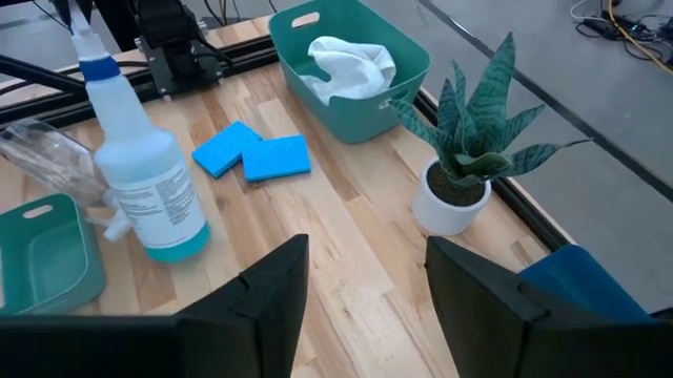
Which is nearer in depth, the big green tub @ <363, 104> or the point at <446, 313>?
the point at <446, 313>
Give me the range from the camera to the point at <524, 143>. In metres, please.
1.791 metres
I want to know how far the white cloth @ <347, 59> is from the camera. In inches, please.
21.5 inches
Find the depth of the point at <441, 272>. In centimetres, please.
9.2 centimetres
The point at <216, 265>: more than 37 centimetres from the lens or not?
yes
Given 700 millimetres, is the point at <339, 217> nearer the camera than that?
yes
